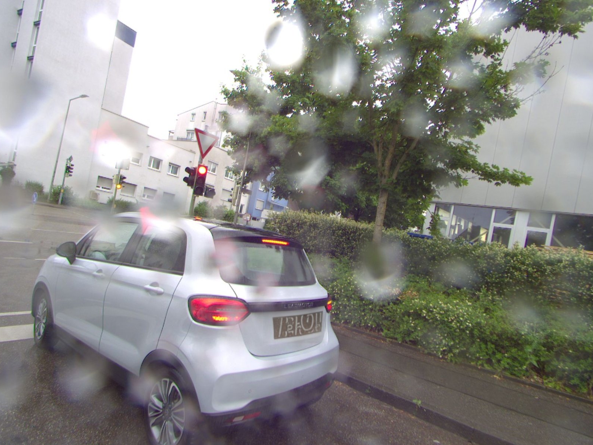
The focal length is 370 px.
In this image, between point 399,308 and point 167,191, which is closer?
point 399,308

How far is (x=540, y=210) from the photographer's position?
14676 mm

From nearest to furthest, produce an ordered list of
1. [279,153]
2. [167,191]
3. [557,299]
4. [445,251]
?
1. [557,299]
2. [445,251]
3. [279,153]
4. [167,191]

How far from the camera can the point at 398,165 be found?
8.37 metres

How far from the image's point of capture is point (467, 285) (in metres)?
7.45

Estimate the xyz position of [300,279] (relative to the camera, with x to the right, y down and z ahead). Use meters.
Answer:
(0.03, 0.51, 3.37)

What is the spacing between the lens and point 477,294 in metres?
7.22

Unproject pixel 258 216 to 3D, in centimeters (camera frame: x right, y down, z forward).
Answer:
(-578, -91, 5512)

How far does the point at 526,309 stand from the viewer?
20.8 ft

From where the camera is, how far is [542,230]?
1463 cm

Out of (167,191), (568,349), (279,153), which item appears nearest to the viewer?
(568,349)

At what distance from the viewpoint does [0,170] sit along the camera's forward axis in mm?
29333

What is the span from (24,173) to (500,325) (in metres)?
34.3

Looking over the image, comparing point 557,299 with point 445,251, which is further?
point 445,251

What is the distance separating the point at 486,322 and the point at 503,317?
77cm

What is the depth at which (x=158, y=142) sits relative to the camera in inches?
1549

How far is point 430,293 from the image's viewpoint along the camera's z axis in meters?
7.15

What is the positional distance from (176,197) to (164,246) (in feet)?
136

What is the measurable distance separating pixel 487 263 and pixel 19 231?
15963 millimetres

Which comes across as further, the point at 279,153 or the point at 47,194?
the point at 47,194

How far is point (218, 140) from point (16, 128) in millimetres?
28077

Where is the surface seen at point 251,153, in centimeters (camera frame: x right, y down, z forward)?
(-206, -301, 1668)

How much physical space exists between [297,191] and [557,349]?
12641 millimetres
